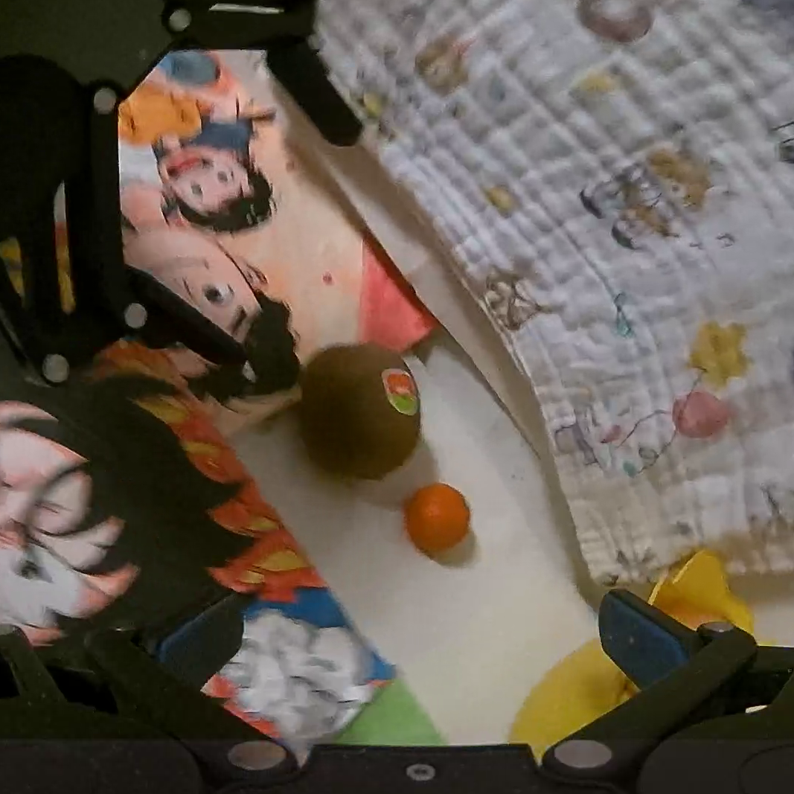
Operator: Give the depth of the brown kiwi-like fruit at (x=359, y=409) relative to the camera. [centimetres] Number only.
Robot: 24.1
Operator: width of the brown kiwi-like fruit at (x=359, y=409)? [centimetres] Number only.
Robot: 5.6
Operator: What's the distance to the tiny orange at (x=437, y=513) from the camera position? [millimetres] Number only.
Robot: 270
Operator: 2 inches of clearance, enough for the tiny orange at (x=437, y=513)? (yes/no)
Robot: yes
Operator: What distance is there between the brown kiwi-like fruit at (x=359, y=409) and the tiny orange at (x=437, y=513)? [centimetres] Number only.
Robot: 6.6
